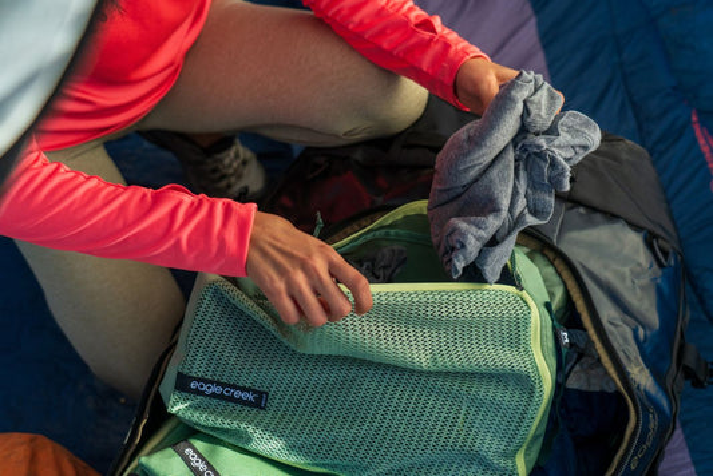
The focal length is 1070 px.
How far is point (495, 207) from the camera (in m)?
1.09
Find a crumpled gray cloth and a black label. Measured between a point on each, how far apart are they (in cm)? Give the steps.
Crumpled gray cloth: pixel (503, 173), depth ~ 109.7 cm
Black label: pixel (221, 391), depth ~ 118.8 cm
Offset across the image ~ 38.3 cm
Depth offset = 118.8 - 109.7 = 9.1 cm
Total distance = sqrt(offset across the image**2 + depth offset**2) = sqrt(38.3**2 + 9.1**2) = 39.4 cm
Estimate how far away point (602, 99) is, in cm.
152.2
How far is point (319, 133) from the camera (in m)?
1.37
